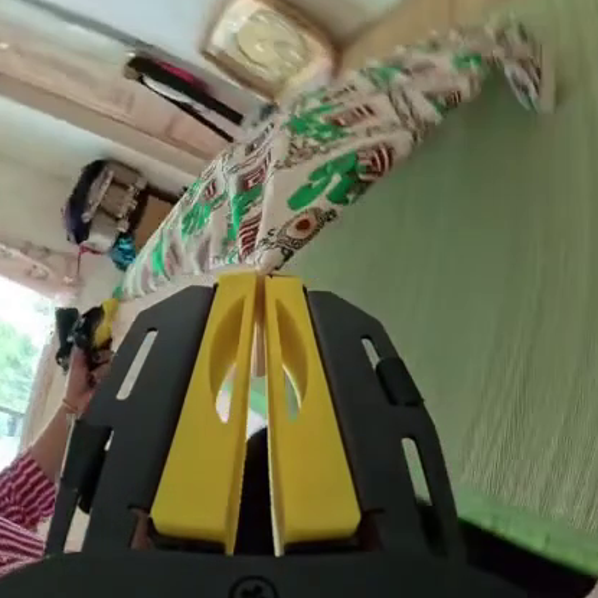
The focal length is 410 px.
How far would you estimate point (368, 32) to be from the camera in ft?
3.48

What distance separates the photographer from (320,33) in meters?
1.05

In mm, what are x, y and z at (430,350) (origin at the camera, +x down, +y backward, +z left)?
(76, -587, -193)

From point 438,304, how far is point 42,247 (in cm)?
316.6

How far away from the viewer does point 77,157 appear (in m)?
2.52

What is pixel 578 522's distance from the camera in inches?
12.95

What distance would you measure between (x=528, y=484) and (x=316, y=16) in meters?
1.23

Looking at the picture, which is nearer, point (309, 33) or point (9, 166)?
point (309, 33)

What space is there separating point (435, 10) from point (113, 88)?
156.4 centimetres

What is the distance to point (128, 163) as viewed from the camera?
246.6 centimetres

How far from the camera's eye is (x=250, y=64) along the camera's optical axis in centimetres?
123.9

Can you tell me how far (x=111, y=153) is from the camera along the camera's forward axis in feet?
7.74

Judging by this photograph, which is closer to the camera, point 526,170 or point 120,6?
point 526,170

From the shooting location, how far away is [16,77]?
1727 millimetres

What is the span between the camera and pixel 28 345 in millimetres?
2990

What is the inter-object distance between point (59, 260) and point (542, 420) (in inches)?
130.48

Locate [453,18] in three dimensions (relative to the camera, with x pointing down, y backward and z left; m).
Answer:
(-0.611, -0.746, -0.354)

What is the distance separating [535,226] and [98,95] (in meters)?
2.12

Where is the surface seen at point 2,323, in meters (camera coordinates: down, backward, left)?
(0.219, -2.862, 2.472)

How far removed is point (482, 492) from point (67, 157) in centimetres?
308.7

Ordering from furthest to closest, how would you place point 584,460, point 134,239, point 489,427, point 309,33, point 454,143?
1. point 134,239
2. point 309,33
3. point 454,143
4. point 489,427
5. point 584,460

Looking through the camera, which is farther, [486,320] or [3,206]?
[3,206]

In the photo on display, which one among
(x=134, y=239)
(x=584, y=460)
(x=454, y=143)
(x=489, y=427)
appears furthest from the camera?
(x=134, y=239)
